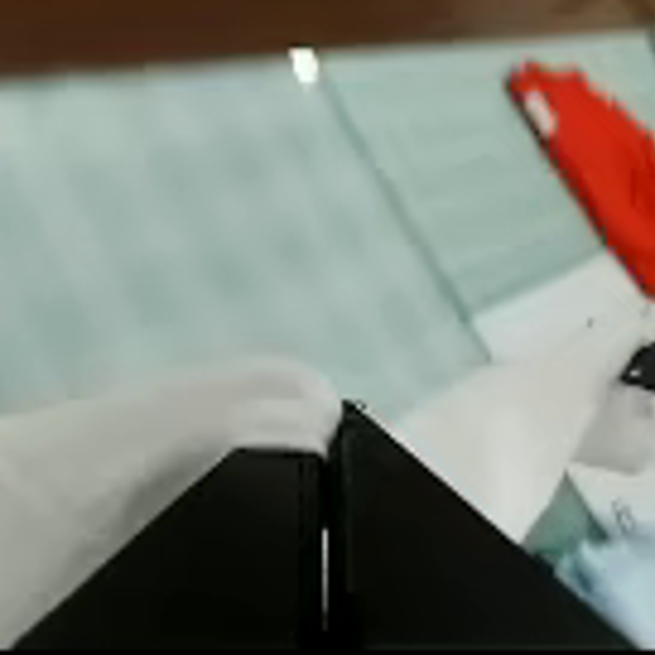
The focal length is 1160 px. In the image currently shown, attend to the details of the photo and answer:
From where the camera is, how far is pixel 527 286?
41.84 inches

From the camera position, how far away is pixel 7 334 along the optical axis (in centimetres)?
64.7

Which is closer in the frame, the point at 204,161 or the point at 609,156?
the point at 204,161

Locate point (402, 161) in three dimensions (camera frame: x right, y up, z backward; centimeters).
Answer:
(6.7, 14.9, -102.8)

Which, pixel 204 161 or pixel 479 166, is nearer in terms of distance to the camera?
pixel 204 161

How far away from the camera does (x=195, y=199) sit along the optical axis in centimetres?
81.3

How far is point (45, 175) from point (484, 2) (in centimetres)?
79.5

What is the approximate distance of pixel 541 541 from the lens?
0.870 meters

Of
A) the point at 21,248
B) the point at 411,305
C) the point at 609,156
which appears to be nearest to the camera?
the point at 21,248

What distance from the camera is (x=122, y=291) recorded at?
72.2 centimetres

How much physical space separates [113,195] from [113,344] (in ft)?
0.388

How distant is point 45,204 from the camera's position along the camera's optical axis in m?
0.716

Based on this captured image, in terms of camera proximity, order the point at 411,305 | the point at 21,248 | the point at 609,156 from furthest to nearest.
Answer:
the point at 609,156 → the point at 411,305 → the point at 21,248

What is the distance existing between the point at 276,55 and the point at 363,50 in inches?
5.44

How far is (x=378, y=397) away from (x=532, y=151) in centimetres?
48.8

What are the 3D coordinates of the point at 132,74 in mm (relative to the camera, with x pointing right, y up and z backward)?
(-143, 185, -839)

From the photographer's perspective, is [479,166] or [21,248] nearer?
[21,248]

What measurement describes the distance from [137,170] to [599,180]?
0.637 meters

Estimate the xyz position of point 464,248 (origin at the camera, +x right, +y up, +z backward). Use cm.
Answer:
(12.2, 7.1, -102.6)

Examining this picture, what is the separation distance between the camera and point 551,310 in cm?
106.9

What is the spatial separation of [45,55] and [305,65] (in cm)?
28.1

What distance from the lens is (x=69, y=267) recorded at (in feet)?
2.307

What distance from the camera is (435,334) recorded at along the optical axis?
925 millimetres
